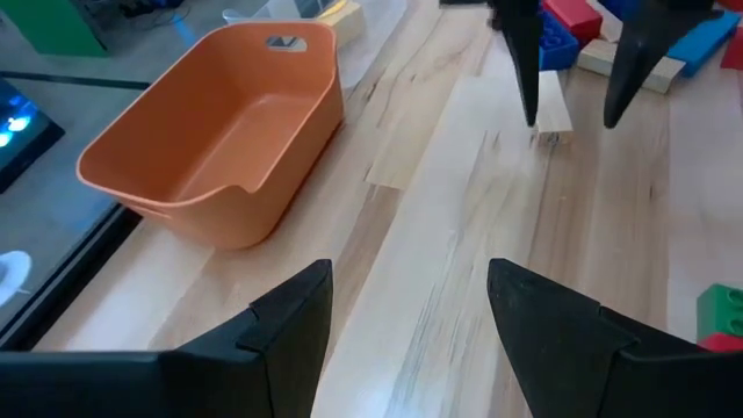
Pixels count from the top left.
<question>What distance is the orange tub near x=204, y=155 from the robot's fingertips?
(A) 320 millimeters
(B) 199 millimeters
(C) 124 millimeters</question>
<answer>(A) 320 millimeters</answer>
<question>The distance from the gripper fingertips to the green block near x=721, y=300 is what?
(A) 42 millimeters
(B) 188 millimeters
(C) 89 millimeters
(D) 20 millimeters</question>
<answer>(B) 188 millimeters</answer>
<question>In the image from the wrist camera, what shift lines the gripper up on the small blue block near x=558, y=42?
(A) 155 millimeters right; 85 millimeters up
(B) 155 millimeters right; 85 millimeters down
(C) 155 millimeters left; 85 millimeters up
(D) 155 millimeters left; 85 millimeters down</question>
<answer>(A) 155 millimeters right; 85 millimeters up</answer>
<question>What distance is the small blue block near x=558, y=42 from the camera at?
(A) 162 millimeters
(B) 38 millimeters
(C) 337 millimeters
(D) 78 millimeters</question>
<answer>(C) 337 millimeters</answer>
